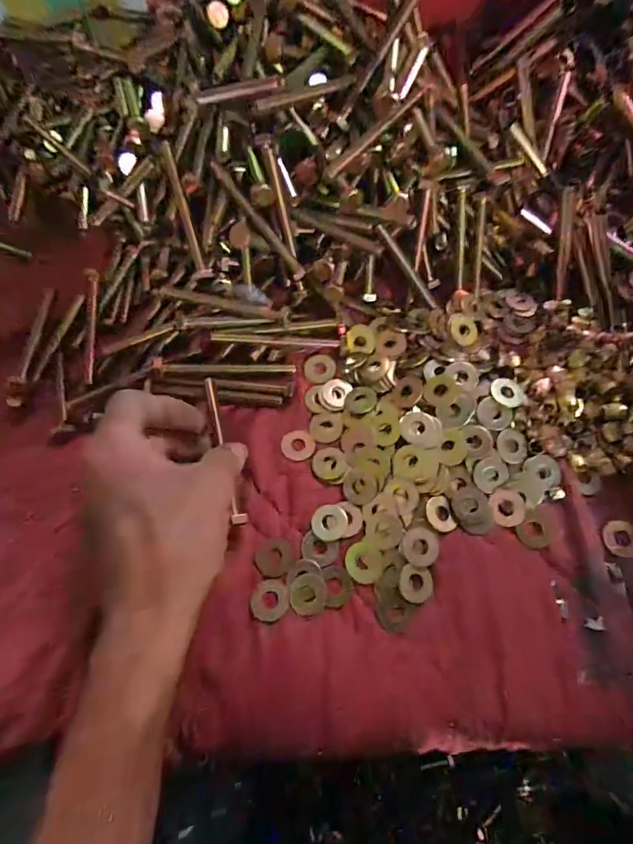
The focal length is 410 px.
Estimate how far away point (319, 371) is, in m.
0.328
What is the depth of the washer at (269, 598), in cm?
26.5
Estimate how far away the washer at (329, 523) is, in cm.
28.3
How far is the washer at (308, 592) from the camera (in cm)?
26.7
